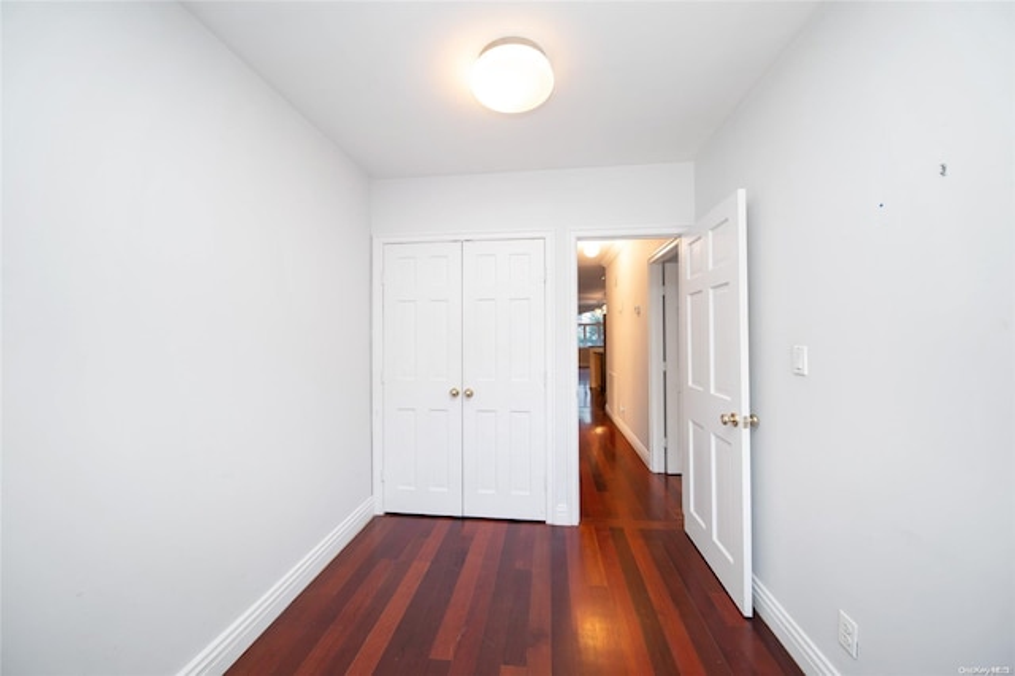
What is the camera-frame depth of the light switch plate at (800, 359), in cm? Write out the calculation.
Edge pixels: (800, 345), (800, 376)
Physical size across the view ≈ 12.5 cm
Size in pixels = 376 − 345 = 31 px
Focal length ≈ 360 px
Distance = focal length × physical size ÷ size in pixels = 360 × 12.5 ÷ 31 = 145.2 cm
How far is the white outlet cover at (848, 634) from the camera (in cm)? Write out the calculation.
Edge pixels: (839, 610), (855, 658)
Physical size across the view ≈ 17.4 cm
Size in pixels = √((855 − 839)² + (658 − 610)²) = 51 px
Distance = focal length × physical size ÷ size in pixels = 360 × 17.4 ÷ 51 = 122.8 cm
